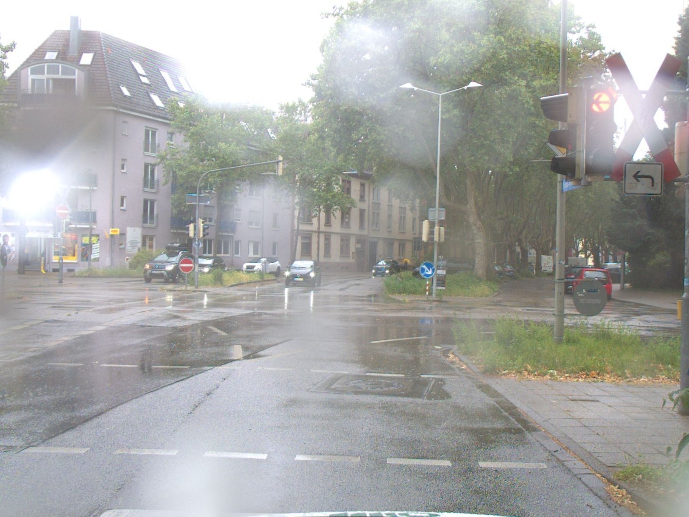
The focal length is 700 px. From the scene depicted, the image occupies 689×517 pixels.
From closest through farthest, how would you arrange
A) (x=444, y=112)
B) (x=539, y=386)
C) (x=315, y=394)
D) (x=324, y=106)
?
(x=315, y=394) < (x=539, y=386) < (x=444, y=112) < (x=324, y=106)

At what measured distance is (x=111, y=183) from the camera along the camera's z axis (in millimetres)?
52771

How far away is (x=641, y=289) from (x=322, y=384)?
127 ft

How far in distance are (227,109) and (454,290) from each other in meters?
28.6

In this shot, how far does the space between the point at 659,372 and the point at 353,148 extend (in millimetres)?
36572

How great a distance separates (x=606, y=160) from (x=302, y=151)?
57527 mm

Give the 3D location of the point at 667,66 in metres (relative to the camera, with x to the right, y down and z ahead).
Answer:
(3.26, -1.85, 6.99)

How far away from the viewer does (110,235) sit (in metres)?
52.7

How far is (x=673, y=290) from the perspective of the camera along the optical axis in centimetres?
4004

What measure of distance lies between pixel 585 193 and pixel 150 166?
5260 cm

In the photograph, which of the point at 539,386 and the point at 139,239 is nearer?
the point at 539,386

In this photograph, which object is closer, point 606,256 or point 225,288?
point 606,256

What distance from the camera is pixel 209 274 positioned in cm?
3661

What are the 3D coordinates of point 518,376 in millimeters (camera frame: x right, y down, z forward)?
(2289, 1472, 9132)

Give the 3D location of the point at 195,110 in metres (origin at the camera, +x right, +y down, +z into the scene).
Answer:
(-11.81, -11.19, 55.08)

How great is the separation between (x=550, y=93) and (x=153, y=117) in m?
52.5

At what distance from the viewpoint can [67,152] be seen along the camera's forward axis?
52.6 meters

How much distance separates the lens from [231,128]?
52.9m

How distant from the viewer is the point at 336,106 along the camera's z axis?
34985mm

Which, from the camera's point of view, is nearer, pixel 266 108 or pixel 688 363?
pixel 688 363

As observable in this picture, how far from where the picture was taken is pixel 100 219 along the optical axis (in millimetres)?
52690

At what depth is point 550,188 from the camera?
7.31m

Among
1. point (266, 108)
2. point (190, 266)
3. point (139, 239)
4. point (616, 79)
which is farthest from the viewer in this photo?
point (266, 108)
